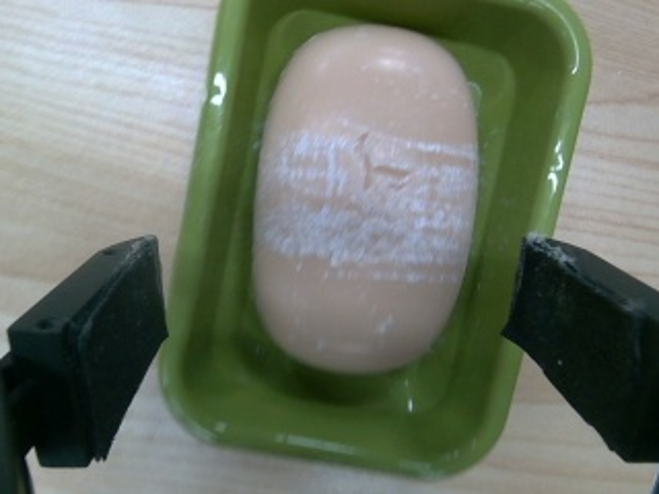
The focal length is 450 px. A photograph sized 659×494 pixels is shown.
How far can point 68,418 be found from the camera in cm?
6.1

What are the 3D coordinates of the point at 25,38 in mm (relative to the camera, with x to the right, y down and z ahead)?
(-95, -65, 135)

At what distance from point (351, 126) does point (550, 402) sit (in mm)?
122

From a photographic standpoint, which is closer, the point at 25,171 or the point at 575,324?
the point at 575,324

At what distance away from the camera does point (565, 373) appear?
80 millimetres

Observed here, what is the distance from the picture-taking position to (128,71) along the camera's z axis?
0.448ft

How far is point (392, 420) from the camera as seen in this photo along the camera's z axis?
0.444 ft

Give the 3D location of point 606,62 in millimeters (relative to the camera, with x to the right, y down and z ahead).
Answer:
(91, -61, 150)

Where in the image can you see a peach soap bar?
[367, 210]

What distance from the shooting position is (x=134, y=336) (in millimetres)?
77

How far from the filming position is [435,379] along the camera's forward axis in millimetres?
144

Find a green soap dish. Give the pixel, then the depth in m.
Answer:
(231, 348), 0.136 m

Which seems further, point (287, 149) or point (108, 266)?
point (287, 149)

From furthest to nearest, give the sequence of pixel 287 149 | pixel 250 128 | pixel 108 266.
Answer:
pixel 250 128 > pixel 287 149 > pixel 108 266

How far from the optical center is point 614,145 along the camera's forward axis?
0.153m

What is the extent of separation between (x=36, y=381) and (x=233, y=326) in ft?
0.254

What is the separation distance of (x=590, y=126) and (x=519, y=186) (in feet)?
0.145

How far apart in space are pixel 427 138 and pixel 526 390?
0.330 ft

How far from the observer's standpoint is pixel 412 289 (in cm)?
11.2
